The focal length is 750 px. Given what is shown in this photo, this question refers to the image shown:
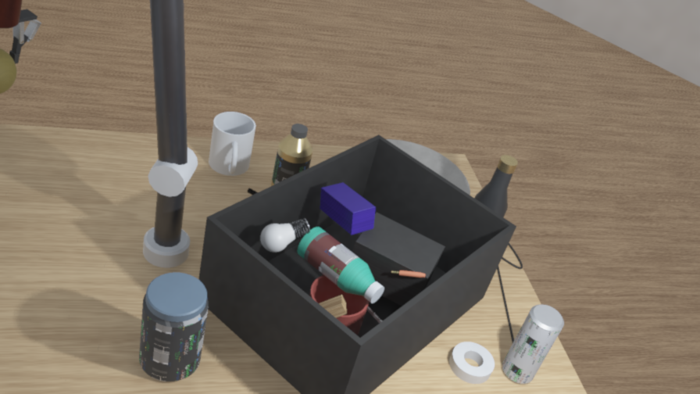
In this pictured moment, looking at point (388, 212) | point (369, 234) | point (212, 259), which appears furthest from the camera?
point (388, 212)

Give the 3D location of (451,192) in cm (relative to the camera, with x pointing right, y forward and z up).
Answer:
(17.3, 128.2, 0.7)

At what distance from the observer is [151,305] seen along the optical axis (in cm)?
97.8

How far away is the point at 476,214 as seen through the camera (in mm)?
1264

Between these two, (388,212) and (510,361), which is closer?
(510,361)

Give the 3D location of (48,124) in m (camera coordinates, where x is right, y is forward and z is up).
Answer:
(-1.057, 2.638, 0.253)

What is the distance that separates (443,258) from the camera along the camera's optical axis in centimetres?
134.9

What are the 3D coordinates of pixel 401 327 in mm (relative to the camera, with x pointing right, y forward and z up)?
(72, 1051, -181)

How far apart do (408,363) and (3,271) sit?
2.085 feet

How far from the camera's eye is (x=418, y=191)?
4.367 ft

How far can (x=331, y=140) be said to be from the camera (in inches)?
115.96

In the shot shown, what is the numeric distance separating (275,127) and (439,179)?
1.72 metres

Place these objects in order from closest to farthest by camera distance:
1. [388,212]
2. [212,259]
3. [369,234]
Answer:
[212,259] < [369,234] < [388,212]

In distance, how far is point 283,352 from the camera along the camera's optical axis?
1080 mm

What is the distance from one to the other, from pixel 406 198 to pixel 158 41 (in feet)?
1.79

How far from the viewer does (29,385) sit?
1005mm

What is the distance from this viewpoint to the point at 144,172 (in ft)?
4.59

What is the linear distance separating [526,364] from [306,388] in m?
0.35

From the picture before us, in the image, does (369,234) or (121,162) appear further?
(121,162)

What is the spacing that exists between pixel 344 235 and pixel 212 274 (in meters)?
0.32

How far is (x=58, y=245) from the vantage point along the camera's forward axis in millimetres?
1211

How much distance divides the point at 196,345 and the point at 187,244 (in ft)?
0.79

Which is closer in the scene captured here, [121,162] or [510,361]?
[510,361]
